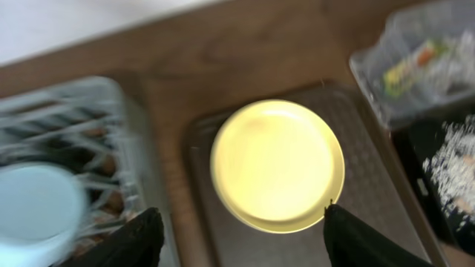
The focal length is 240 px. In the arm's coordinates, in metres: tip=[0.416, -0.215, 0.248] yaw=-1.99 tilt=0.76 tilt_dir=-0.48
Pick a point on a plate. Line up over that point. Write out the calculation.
Plate: at (277, 162)
Where the gripper would land: (227, 212)
Gap right in the picture: about 0.072 m
Gap up in the picture: about 0.070 m
Picture right, in the arm's axes = (cos(yaw), sin(yaw)) = (cos(-1.99), sin(-1.99)) = (-0.407, -0.913)
Picture up, in the arm's axes = (-sin(yaw), cos(yaw)) = (0.913, -0.407)
Move = gap right * picture right + gap up * picture up = 0.072 * (-0.407, -0.913) + 0.070 * (0.913, -0.407) = (0.035, -0.094) m
New position = tip + move = (0.416, -0.215) + (0.035, -0.094) = (0.451, -0.309) m
Length of the move = sqrt(0.035^2 + (-0.094)^2) = 0.100 m
Lined up already (within 0.02 m)? 0.100 >= 0.02, so no
